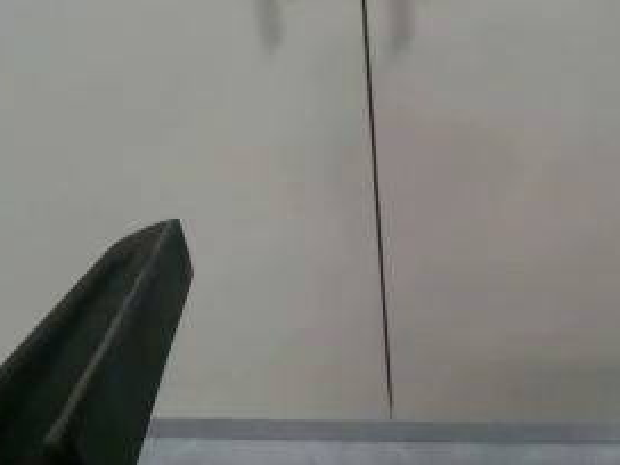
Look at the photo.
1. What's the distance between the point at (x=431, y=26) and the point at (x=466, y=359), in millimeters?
324mm.
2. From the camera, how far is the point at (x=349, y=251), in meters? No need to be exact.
0.59m.
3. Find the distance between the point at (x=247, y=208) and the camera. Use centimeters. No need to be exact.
58cm.
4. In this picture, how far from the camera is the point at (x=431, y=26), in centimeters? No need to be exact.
46cm.
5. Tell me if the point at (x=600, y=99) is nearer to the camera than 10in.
No.
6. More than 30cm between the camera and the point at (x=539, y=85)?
Yes.
